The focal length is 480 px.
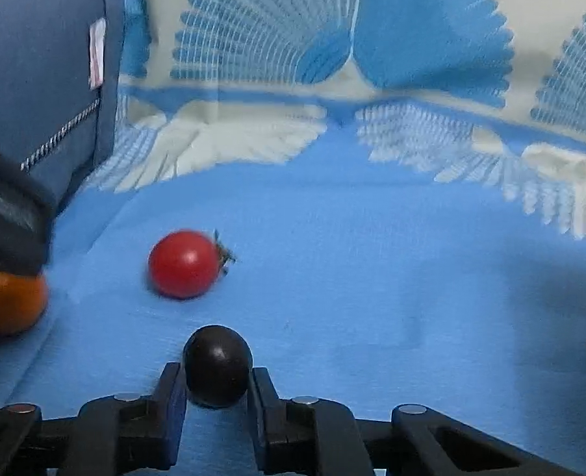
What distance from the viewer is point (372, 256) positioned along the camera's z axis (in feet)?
0.81

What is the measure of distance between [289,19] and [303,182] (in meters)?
0.15

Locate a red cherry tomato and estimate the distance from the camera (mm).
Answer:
(185,263), 208 mm

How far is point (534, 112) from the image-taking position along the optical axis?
0.37 m

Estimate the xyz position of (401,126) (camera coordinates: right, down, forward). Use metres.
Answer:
(0.089, -0.089, 0.376)

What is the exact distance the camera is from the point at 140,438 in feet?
0.28

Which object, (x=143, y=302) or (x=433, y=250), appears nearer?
(x=143, y=302)

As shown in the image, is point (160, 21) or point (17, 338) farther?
point (160, 21)

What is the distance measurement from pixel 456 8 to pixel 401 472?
0.36m

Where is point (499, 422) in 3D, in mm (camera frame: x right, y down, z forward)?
(84, 70, 169)

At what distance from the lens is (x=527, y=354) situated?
19.7 cm

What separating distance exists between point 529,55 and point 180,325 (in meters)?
0.34

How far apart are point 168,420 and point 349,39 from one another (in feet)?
1.12

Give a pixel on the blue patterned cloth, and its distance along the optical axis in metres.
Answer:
(418, 296), 0.223 metres

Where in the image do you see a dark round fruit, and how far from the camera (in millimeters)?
(217, 365), 134 millimeters

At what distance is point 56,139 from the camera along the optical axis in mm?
295

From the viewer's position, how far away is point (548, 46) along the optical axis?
1.118 ft

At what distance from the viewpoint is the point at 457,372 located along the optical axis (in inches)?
7.39

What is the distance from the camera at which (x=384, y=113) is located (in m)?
0.38

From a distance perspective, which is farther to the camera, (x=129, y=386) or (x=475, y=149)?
(x=475, y=149)
